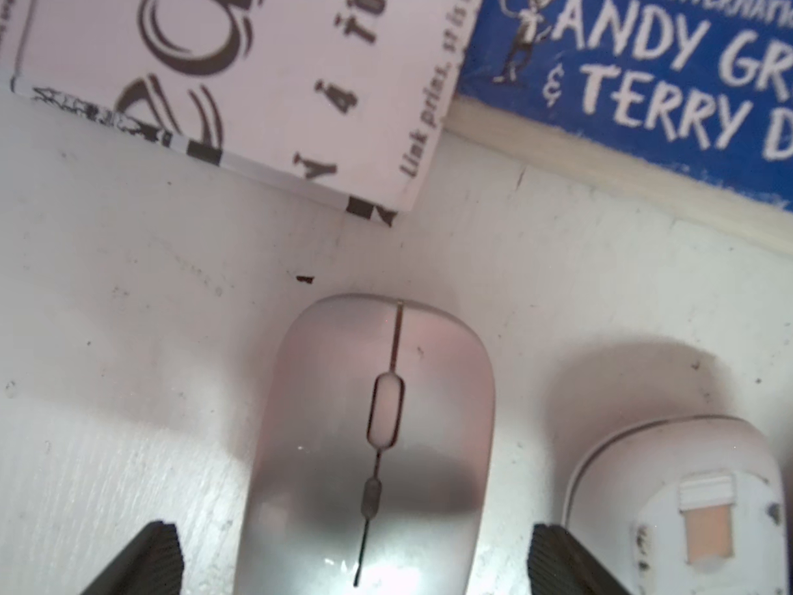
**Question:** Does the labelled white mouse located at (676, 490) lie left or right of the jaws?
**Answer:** right

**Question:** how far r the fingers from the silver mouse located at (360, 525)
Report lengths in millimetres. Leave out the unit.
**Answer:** 10

